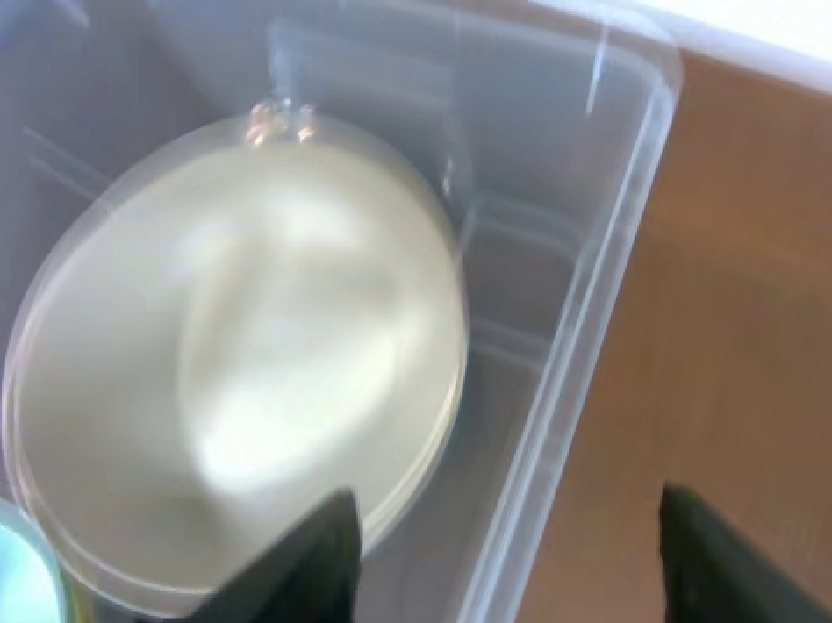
What's the fingertip-to-target distance if the target is the container @ [518, 95] in cm? Tell me briefly.
Something like 18.8 centimetres.

